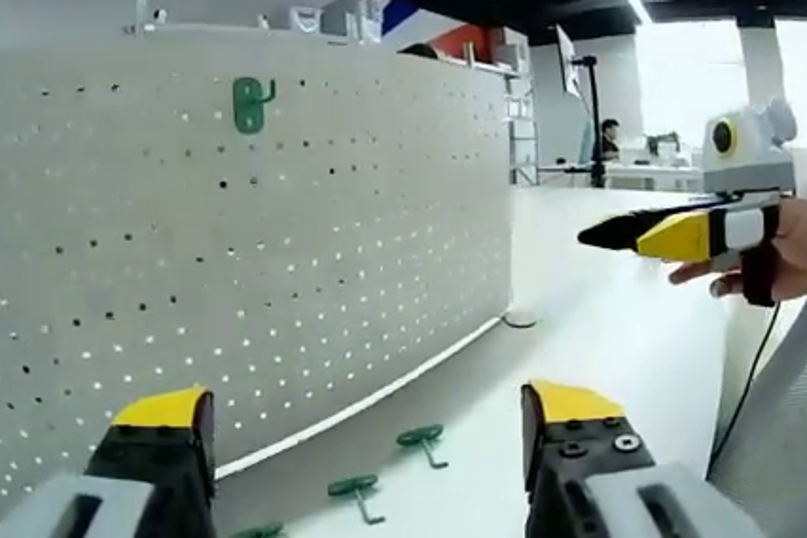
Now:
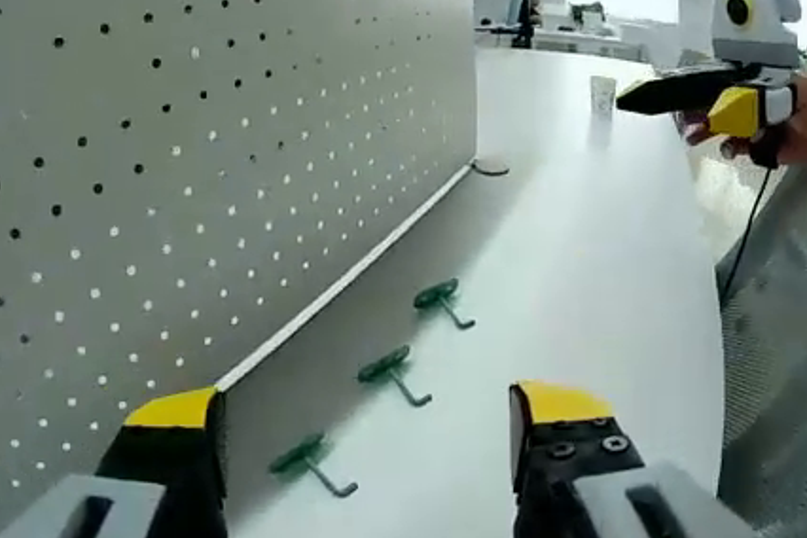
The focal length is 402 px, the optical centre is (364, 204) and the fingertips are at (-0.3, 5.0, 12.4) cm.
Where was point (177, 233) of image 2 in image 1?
[199, 351]
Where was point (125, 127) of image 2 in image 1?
[167, 265]
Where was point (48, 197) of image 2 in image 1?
[103, 305]
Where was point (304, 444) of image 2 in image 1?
[264, 530]
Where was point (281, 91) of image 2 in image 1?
[299, 252]
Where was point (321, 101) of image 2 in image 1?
[335, 262]
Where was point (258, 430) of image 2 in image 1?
[234, 513]
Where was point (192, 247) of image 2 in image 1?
[210, 363]
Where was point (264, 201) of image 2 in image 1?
[275, 339]
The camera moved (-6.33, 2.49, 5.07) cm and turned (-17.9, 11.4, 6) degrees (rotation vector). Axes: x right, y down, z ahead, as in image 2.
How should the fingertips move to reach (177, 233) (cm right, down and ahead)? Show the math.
Same point in image 1: (199, 351)
Lens distortion: too large to triangulate
Estimated depth ≈ 21.8 cm
Right of the camera ≈ -11.0 cm
Down from the camera ≈ 1.7 cm
Offset = (right, down, depth) - fingertips = (-11.0, 1.7, 21.8) - (-0.3, 5.0, 12.4) = (-10.7, -3.3, 9.4) cm
If I closed now, would that point be between the fingertips? no
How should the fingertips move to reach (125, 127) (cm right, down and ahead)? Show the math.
Same point in image 1: (167, 265)
Lens distortion: too large to triangulate
Estimated depth ≈ 17.9 cm
Right of the camera ≈ -12.4 cm
Down from the camera ≈ -4.0 cm
Offset = (right, down, depth) - fingertips = (-12.4, -4.0, 17.9) - (-0.3, 5.0, 12.4) = (-12.1, -9.0, 5.5) cm
If I closed now, would that point be between the fingertips? no
